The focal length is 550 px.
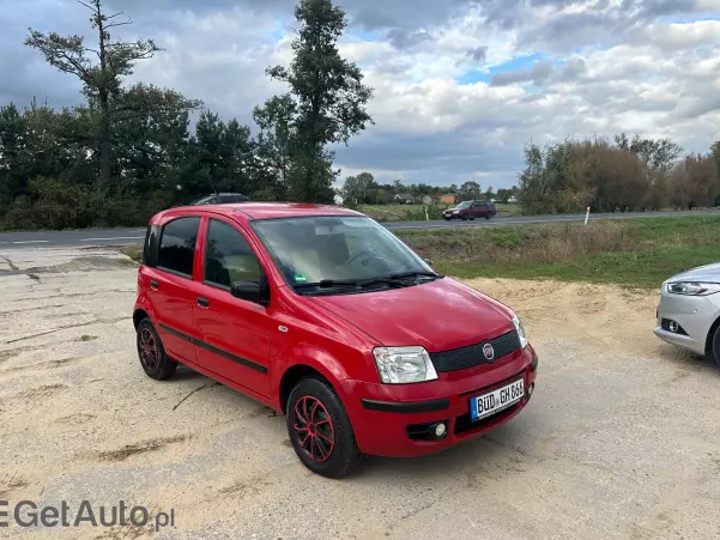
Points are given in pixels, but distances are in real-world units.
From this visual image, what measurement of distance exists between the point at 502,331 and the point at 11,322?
23.6 feet

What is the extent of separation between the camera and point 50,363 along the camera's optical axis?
5.99 metres

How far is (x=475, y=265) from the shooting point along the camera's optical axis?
48.5 feet

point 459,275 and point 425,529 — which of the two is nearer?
point 425,529

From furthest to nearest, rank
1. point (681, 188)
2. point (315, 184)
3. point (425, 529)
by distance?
point (681, 188)
point (315, 184)
point (425, 529)

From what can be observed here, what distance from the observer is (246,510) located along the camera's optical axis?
10.4 feet

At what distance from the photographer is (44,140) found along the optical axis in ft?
119

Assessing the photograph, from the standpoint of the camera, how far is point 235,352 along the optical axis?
13.8 feet

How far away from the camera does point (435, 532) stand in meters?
2.96

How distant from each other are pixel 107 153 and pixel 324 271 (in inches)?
1499

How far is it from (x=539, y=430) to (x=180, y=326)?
122 inches

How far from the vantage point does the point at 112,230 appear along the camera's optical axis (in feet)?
91.4

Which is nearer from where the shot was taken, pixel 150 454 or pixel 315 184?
pixel 150 454

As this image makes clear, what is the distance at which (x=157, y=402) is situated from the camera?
489cm

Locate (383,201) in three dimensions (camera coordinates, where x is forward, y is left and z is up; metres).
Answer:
(63.61, -2.75, 7.83)

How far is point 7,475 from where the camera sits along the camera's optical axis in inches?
142

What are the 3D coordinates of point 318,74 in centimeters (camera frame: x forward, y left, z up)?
(4120, 312, 1452)

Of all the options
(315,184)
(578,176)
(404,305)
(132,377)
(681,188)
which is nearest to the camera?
(404,305)

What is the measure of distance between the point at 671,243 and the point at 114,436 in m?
21.0

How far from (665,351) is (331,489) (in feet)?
15.6

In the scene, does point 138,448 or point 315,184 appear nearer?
point 138,448

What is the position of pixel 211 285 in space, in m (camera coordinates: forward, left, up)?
(4.49, 1.20, -0.13)

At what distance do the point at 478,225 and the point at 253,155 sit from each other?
879 inches
